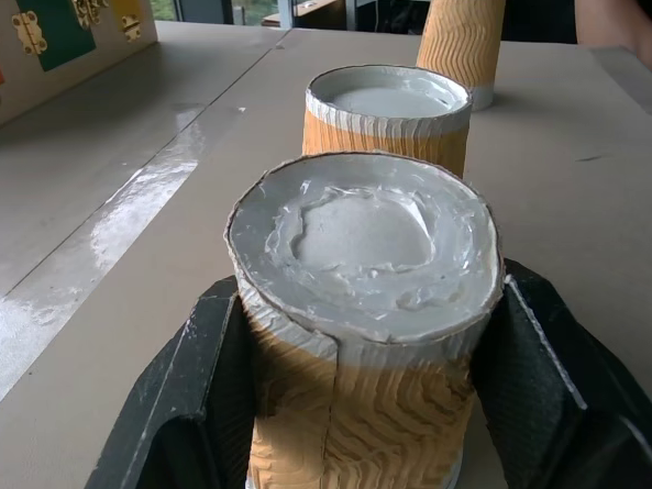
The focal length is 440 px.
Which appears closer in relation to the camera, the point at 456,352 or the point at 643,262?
the point at 456,352

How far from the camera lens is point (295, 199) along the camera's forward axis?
92mm

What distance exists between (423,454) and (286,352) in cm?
3.7

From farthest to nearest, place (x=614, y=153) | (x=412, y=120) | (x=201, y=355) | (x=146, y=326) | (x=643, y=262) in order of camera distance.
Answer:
(x=614, y=153)
(x=643, y=262)
(x=146, y=326)
(x=412, y=120)
(x=201, y=355)

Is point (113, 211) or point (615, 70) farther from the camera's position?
point (615, 70)

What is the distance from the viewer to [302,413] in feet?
0.252

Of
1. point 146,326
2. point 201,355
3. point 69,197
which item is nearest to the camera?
point 201,355

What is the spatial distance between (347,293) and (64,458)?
11.5cm

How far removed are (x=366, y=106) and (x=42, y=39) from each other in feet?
1.061

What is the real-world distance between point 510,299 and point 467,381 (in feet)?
0.062

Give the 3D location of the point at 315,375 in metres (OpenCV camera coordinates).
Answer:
(-0.002, 0.022, 0.071)

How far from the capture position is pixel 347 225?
0.087 m

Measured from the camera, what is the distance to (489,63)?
0.329 metres

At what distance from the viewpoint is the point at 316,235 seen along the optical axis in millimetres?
84

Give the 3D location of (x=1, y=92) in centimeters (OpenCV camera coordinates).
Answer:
(-23.3, -11.0, 30.5)

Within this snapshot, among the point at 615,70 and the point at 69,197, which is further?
the point at 615,70

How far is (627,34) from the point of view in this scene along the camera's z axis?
0.574m

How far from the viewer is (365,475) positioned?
0.271 ft

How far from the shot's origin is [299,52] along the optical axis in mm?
474

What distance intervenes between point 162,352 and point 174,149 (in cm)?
24.8

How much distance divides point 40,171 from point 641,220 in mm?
351

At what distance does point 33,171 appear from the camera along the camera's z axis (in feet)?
0.873

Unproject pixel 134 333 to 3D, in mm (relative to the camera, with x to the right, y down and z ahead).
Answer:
(-75, 35, 167)
